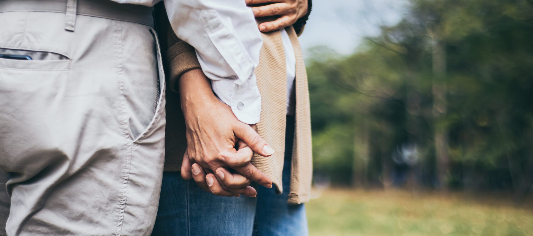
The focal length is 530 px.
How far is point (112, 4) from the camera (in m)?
0.732
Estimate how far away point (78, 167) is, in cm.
67.8
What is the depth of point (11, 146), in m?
0.661
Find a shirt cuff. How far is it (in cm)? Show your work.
Pixel: (240, 98)
Edges: (211, 80), (260, 115)
Span in the image = √((260 - 211)² + (115 - 80)²) = 60 px
Real span ≈ 9.0 cm
Depth = focal length × real span / span in the image = 530 × 9.0 / 60 = 79.5 cm
